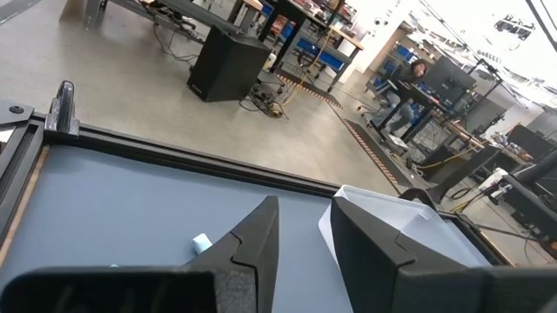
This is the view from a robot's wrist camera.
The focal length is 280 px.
From the viewpoint of this photo, the point at (199,73) is 7.5 feet away.
Of the two, the point at (431,250) and the point at (314,107), the one nearest the camera is the point at (431,250).
A string stretched from the point at (486,114) to the point at (199,73) would measure 13.3 feet.
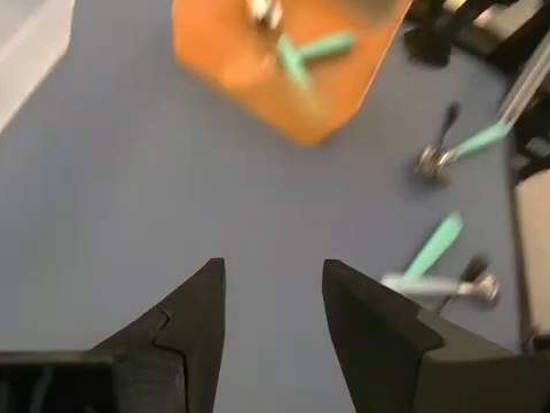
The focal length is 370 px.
From the viewpoint of this photo, the point at (417,247) is 1.2 feet away.
Of the two, the point at (432,23) and the point at (31,333), the one nearest the camera is the point at (31,333).
A string stretched from the point at (285,244) to the point at (421,90) would measure 1.0 feet.
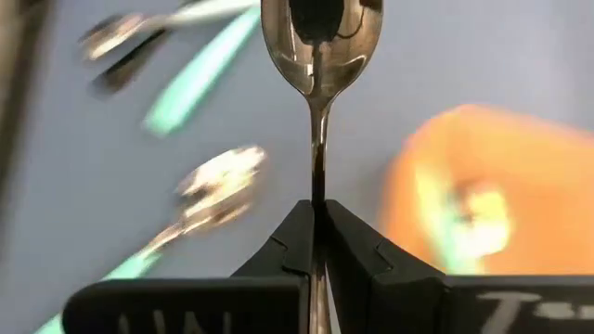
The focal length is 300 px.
From the viewpoint of this photo, the point at (232,201) is 0.6 feet away.
Of the two, the point at (194,181) and the point at (577,58), the one nearest the camera is the point at (194,181).
A string stretched from the point at (382,238) to the point at (206,69) would measure 0.6 feet.
